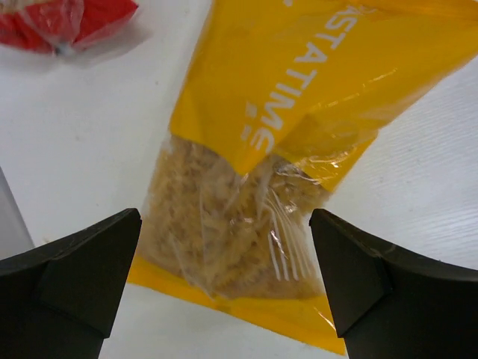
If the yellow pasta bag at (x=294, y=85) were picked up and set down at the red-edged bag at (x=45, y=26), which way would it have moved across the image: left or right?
left
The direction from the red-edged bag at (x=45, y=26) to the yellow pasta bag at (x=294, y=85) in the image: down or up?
down
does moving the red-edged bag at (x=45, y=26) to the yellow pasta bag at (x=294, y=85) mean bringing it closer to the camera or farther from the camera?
closer
